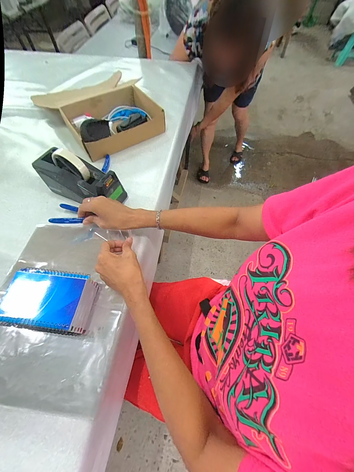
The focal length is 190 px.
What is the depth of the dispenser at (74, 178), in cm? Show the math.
Edges: (35, 160), (124, 201)
Real size ≈ 24.2 cm
Size in the image = √((124 - 35)² + (201 - 160)²) = 98 px
Distance from the camera = focal length · real size / size in the image = 190 · 24.2 / 98 = 46.9 cm
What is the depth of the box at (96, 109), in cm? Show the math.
Edges: (30, 97), (165, 129)
Real size ≈ 46.0 cm
Size in the image = √((165 - 30)² + (129 - 97)²) = 139 px
Distance from the camera = focal length · real size / size in the image = 190 · 46.0 / 139 = 62.9 cm
